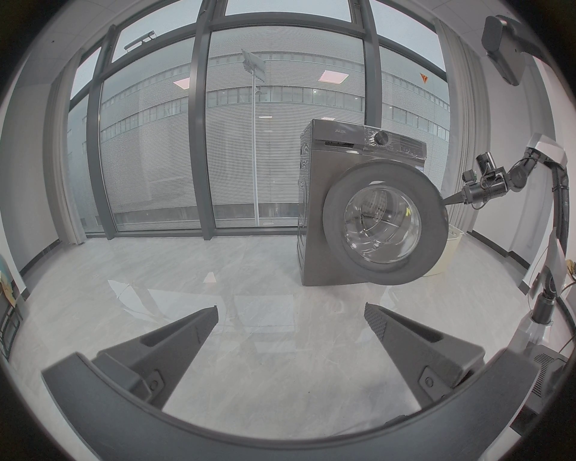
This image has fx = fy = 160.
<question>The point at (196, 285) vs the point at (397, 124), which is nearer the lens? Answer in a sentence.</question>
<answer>The point at (196, 285) is closer to the camera.</answer>
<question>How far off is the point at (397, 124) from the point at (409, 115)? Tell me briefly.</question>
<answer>0.19m</answer>
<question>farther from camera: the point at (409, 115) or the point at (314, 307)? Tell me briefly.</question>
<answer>the point at (409, 115)</answer>
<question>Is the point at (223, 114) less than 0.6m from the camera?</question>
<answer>Nope.</answer>
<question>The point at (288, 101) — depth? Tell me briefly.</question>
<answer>Around 1.05m.</answer>
